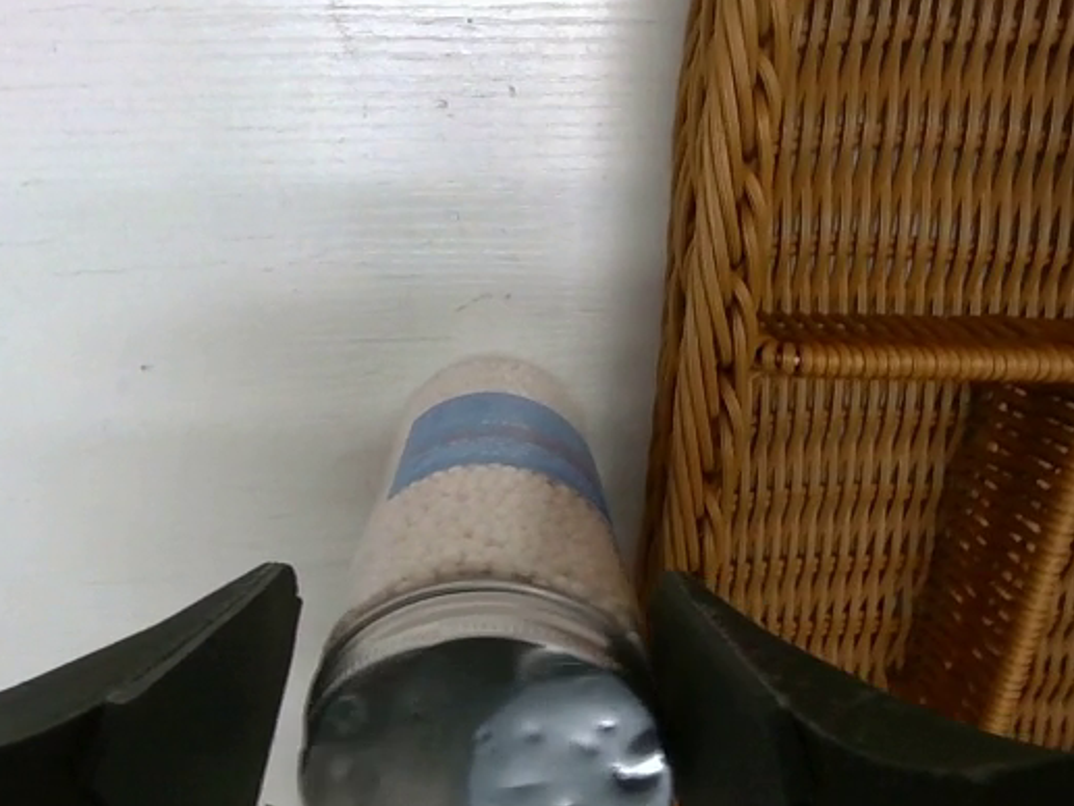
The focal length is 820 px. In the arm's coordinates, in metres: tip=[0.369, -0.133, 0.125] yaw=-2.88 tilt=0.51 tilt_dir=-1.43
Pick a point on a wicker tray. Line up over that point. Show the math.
Wicker tray: pixel (917, 441)
Spot straight below the gripper: (468, 587)
Gap right in the image ≈ 0.145 m
Gap up in the image ≈ -0.009 m (as if seen from straight overhead; perspective puts the point's pixel above the landing spot)
Image right, in the arm's axes = (cos(yaw), sin(yaw)) = (cos(-2.88), sin(-2.88)) = (-0.966, -0.259)
Image up, in the arm's axes = (-sin(yaw), cos(yaw)) = (0.259, -0.966)
Move = gap right × image right + gap up × image up = 0.145 × (-0.966, -0.259) + (-0.009) × (0.259, -0.966) = (-0.142, -0.029) m
Goal = tip + move = (0.369, -0.133) + (-0.142, -0.029) = (0.227, -0.162) m
Length of the move = √((-0.142)² + (-0.029)²) = 0.145 m
Lined up before moving (within 0.02 m)? 0.145 ≥ 0.02, so no
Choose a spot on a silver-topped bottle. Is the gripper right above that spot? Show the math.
Silver-topped bottle: pixel (487, 773)
Spot straight below the gripper: (468, 587)
Gap right in the image ≈ 0.002 m
Gap up in the image ≈ -0.012 m
Image right, in the arm's axes = (cos(yaw), sin(yaw)) = (cos(-2.88), sin(-2.88)) = (-0.966, -0.259)
Image up, in the arm's axes = (-sin(yaw), cos(yaw)) = (0.259, -0.966)
Move = gap right × image right + gap up × image up = 0.002 × (-0.966, -0.259) + (-0.012) × (0.259, -0.966) = (-0.005, 0.011) m
Goal = tip + move = (0.369, -0.133) + (-0.005, 0.011) = (0.364, -0.122) m
Length of the move = √((-0.005)² + 0.011²) = 0.012 m
Lined up (within 0.02 m)? 0.012 < 0.02, so yes
